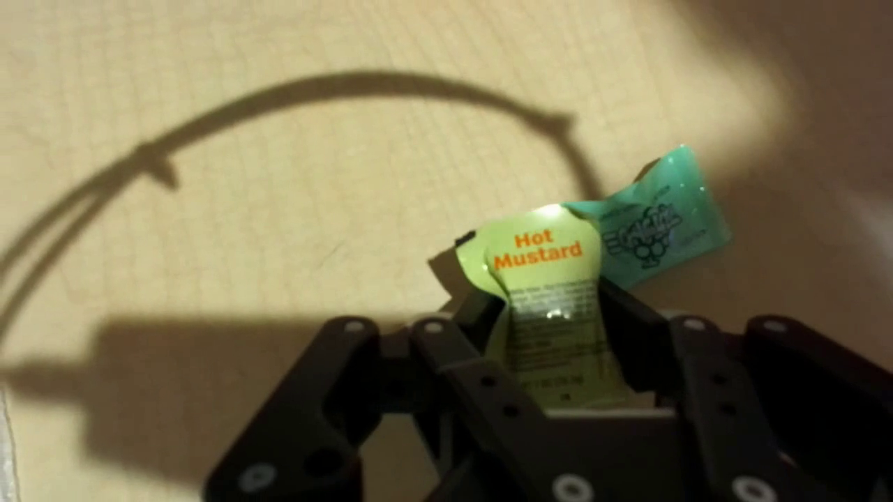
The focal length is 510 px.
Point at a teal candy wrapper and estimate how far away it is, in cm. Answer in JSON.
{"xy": [658, 222], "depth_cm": 16.9}
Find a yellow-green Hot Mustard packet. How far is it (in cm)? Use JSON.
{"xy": [531, 255], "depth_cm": 15.8}
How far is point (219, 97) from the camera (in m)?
0.19
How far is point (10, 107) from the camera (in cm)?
18.2
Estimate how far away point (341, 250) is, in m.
0.18
